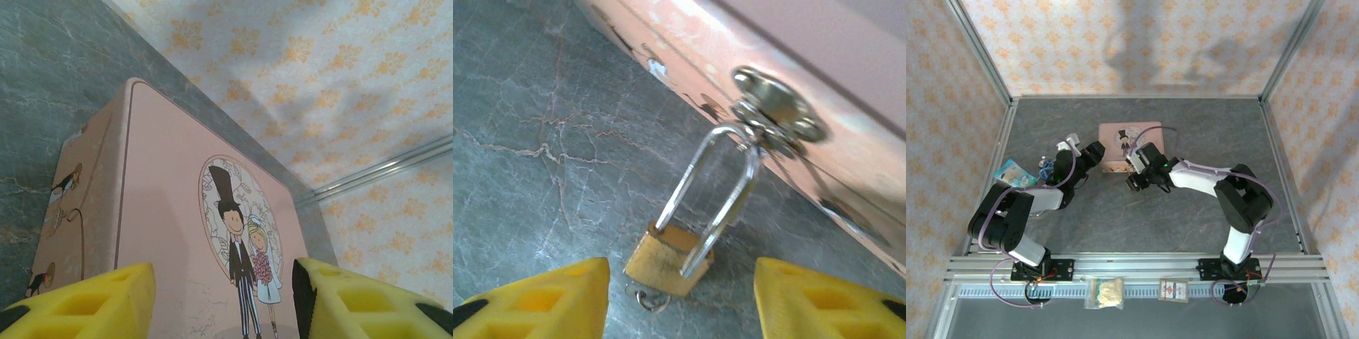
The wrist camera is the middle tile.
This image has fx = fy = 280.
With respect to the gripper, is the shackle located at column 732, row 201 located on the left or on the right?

right

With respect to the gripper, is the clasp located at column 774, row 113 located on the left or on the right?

right

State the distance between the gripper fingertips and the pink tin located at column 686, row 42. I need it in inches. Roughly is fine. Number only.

3

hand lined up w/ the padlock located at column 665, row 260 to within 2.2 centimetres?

yep

